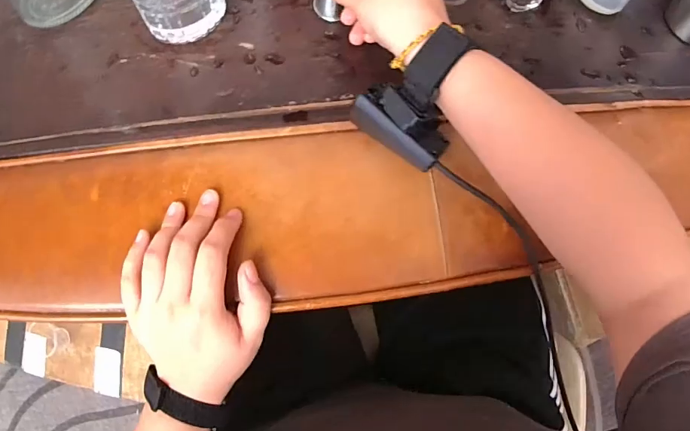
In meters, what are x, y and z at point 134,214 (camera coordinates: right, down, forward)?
(-0.156, 0.002, 0.320)

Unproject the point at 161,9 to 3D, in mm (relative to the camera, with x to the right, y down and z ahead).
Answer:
(-148, -161, 323)

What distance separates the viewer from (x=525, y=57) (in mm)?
397

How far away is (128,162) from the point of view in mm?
334

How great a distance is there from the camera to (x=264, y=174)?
336 mm

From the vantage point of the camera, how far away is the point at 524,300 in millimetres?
493

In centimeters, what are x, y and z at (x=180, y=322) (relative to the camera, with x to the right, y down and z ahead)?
(-10.5, 7.0, 27.8)

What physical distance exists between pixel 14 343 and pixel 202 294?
2.503 feet

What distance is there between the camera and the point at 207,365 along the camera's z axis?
11.38 inches

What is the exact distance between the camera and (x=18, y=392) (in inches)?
39.74

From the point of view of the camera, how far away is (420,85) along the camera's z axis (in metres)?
0.273

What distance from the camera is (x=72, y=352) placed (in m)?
0.724

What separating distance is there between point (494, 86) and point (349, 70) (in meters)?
0.145

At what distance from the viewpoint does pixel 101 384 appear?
0.714 metres
